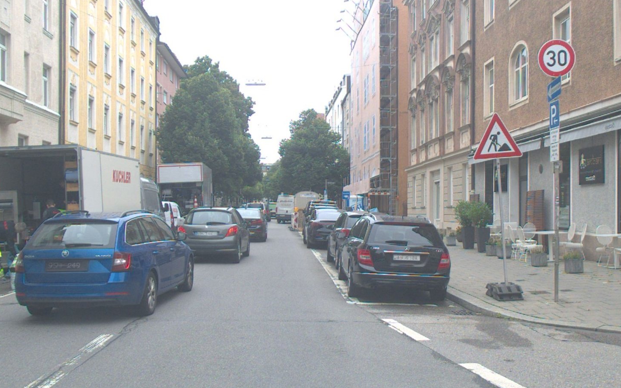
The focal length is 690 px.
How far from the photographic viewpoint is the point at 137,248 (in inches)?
376

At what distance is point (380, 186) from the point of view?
47579mm

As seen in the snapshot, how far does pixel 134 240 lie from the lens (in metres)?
9.88

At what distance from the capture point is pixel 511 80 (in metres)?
24.4

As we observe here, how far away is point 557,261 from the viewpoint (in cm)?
1773

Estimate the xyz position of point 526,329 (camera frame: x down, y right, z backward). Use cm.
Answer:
(171, 286, -912)

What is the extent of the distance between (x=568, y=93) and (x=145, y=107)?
4368 cm

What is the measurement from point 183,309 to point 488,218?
14.2 metres

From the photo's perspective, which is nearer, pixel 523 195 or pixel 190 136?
pixel 523 195

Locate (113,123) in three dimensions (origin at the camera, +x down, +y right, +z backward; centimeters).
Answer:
(-448, -1318, -4663)

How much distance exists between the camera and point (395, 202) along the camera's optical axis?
48.8m

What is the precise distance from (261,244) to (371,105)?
25.4m

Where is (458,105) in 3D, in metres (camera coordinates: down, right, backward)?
(-3.84, 6.75, -31.54)

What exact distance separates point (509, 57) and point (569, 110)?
565 centimetres

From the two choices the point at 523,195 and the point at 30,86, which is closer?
the point at 523,195

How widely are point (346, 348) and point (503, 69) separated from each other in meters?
19.6

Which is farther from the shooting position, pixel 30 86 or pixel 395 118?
pixel 395 118

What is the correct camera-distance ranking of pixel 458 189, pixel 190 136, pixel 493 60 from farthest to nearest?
1. pixel 190 136
2. pixel 458 189
3. pixel 493 60

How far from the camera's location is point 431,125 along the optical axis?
37198 mm

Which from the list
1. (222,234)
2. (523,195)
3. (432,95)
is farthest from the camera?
(432,95)

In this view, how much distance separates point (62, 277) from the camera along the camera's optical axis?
8.91m

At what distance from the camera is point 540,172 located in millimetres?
21622

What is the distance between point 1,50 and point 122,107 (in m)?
22.1
